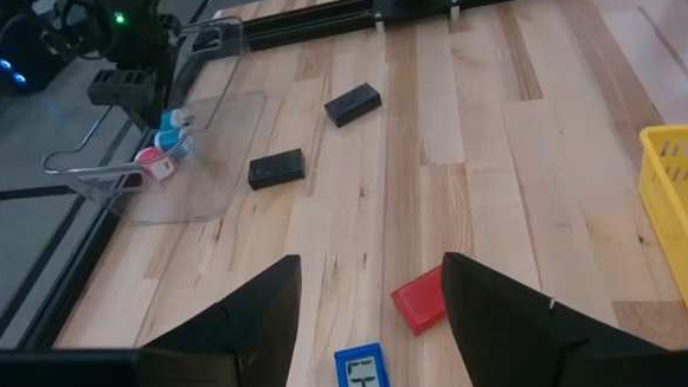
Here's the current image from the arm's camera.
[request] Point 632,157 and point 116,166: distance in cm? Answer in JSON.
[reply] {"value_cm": 46.9}
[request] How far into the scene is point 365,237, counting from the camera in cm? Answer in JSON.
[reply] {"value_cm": 35.7}
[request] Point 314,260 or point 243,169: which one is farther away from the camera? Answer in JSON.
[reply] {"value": "point 243,169"}
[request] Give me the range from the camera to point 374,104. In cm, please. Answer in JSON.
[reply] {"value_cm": 46.7}
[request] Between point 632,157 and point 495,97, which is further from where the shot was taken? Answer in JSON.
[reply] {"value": "point 495,97"}
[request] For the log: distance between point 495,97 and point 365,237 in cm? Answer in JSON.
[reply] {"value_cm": 22.3}
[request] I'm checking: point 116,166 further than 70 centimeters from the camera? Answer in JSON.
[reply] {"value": false}
